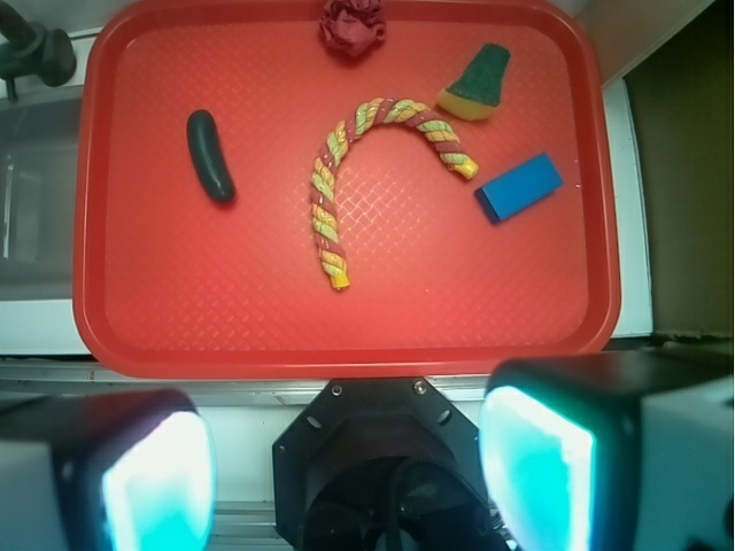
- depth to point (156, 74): 298 mm.
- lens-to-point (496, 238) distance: 297 mm.
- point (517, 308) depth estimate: 294 mm.
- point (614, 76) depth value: 276 mm.
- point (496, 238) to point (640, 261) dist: 129 mm.
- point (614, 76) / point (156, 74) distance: 368 mm.
